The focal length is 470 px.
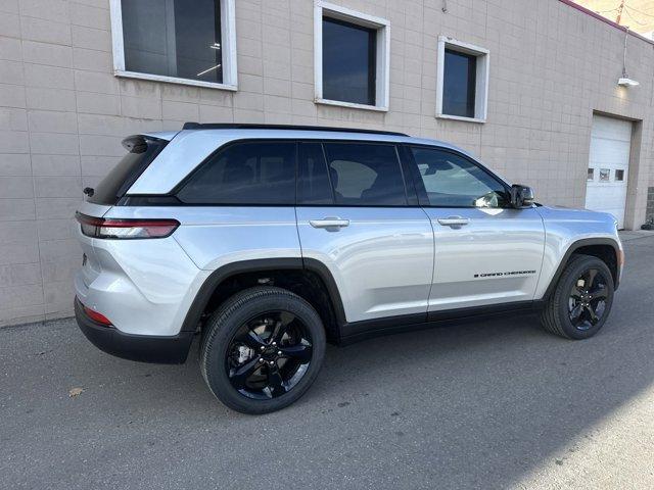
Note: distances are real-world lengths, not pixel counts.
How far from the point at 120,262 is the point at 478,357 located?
118 inches

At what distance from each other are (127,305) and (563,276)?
12.1ft

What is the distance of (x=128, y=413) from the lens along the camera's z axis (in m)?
3.17

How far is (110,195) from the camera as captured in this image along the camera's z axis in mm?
2900

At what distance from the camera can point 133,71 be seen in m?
5.37

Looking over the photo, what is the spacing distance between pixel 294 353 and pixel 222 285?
675 mm

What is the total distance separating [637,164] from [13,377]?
1541 cm

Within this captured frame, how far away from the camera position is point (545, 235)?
13.4 ft

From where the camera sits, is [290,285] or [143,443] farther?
[290,285]

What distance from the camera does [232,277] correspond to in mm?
3064

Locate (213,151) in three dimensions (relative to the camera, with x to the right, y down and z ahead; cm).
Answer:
(-72, -59, 300)

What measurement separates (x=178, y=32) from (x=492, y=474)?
18.8 ft

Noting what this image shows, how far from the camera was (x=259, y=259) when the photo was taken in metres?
2.98

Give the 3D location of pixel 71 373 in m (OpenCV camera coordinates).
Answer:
(-2.06, 1.03, 3.80)

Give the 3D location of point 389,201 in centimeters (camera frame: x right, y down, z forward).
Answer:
(47, -32, 352)

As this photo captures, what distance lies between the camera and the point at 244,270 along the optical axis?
296cm

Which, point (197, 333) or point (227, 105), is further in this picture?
point (227, 105)

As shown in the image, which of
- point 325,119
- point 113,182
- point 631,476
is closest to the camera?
point 631,476

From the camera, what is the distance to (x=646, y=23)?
20.2 meters

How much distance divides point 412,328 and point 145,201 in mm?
2141

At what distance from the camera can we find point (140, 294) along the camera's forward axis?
274 centimetres

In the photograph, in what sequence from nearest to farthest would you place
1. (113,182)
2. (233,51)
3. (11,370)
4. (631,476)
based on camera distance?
(631,476) < (113,182) < (11,370) < (233,51)
